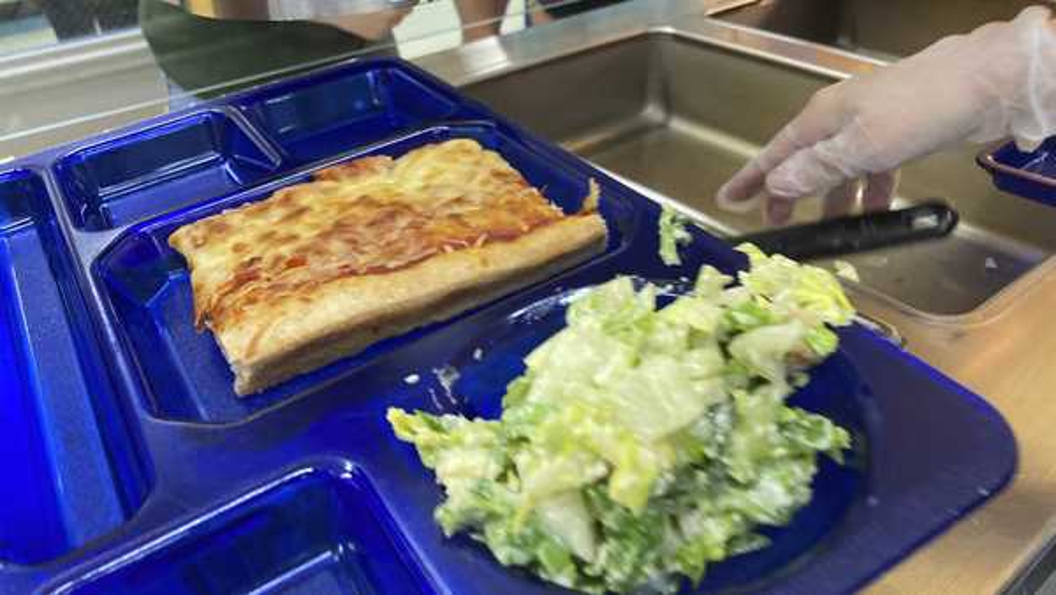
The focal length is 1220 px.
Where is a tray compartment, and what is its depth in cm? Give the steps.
Position in the image: (199, 361)
Opposite edges: (125, 345), (579, 171)
Apparent span = √((579 - 125)² + (345 - 171)²) = 486 px
Physical span ≈ 18.2 cm
Depth = focal length · physical span / apparent span = 1220 · 18.2 / 486 = 45.7 cm
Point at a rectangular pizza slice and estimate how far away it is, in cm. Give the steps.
Position in the image: (374, 256)
Opposite edges: (194, 305), (595, 196)
Apparent span = √((595 - 194)² + (305 - 196)²) = 416 px
Physical span ≈ 15.2 cm
Depth = focal length · physical span / apparent span = 1220 · 15.2 / 416 = 44.6 cm
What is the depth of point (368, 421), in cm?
38.9
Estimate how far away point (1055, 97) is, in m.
0.518
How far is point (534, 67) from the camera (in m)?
0.653
